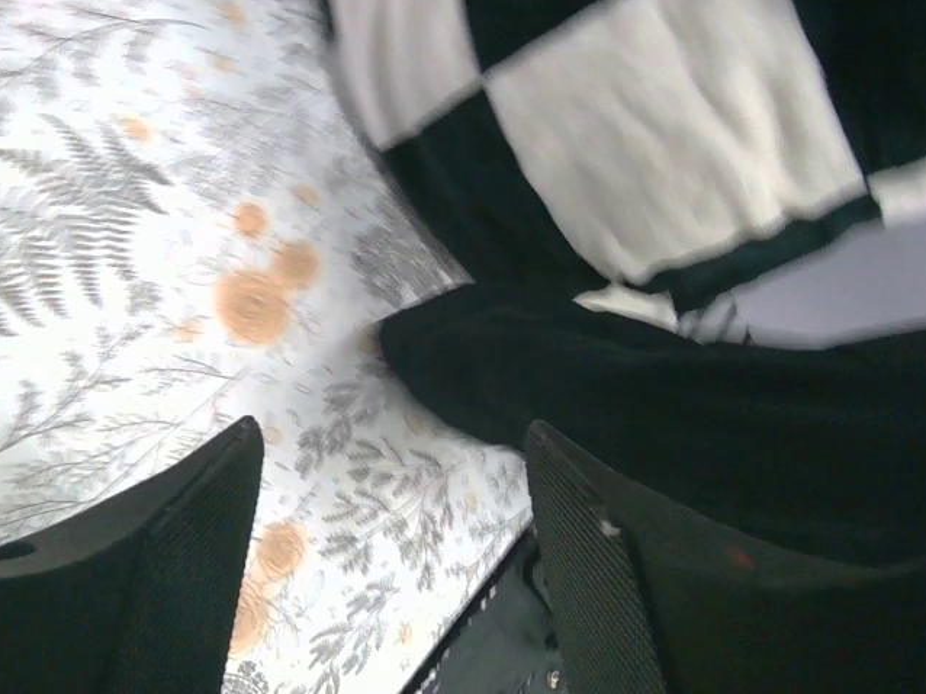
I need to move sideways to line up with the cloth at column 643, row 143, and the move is 13cm to the right.
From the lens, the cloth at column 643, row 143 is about 33cm away.
